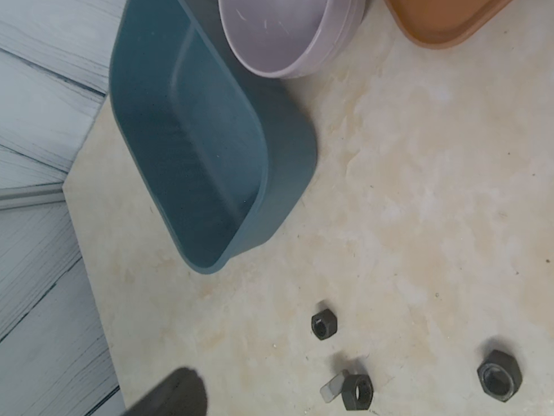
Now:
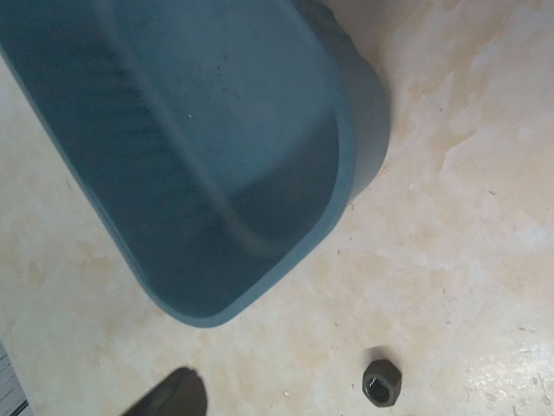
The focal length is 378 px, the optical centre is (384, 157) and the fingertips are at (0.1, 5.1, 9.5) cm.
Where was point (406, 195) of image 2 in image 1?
[330, 193]
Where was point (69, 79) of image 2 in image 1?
[151, 137]
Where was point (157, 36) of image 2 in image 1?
[201, 109]
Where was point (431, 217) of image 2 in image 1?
[343, 206]
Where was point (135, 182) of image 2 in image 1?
[183, 194]
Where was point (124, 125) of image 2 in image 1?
[181, 163]
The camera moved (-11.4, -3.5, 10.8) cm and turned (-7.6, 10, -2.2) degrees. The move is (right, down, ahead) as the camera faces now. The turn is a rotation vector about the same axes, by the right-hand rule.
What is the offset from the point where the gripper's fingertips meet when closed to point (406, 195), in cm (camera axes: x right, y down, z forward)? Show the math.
Same point in image 1: (330, 193)
Lens distortion: small
Corrected for the turn = (330, 193) rotated by (7.6, -10, 2.2) degrees = (260, 140)
Shift in x = 260 − 406 = -146 px
Pixels from centre = 260 − 384 = -124 px
Depth = (focal length × move right − pixels from centre × move ahead) / shift = (378 × (-11.4) − (-124) × 10.8) / (-146) = (-4309.2 − (-1339.2)) / (-146) = -2970 / (-146) = 20.3 cm
Right of the camera = (x − centre x) × depth / focal length = (406 − 384) × 20.3 / 378 = 1.2 cm
Down from the camera = (y − centre y) × depth / focal length = (195 − 157) × 20.3 / 378 = 2.0 cm
From the fingertips = (right, down, depth) − fingertips = (1.2, 2.0, 20.3) − (0.1, 5.1, 9.5) = (1.1, -3.1, 10.8) cm
Between the fingers? no
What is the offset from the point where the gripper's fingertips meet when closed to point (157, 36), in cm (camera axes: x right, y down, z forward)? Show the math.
Same point in image 1: (201, 109)
Lens distortion: small
Corrected for the turn = (201, 109) rotated by (7.6, -10, 2.2) degrees = (107, 39)
Shift in x = 107 − 157 = -50 px
Pixels from centre = 107 − 384 = -277 px
Depth = (focal length × move right − pixels from centre × move ahead) / shift = (378 × (-11.4) − (-277) × 10.8) / (-50) = (-4309.2 − (-2991.6)) / (-50) = -1317.6 / (-50) = 26.4 cm
Right of the camera ≈ -15.8 cm
Down from the camera ≈ -7.9 cm
From the fingertips = (right, down, depth) − fingertips = (-15.8, -7.9, 26.4) − (0.1, 5.1, 9.5) = (-15.9, -13.0, 16.9) cm
Between the fingers? no
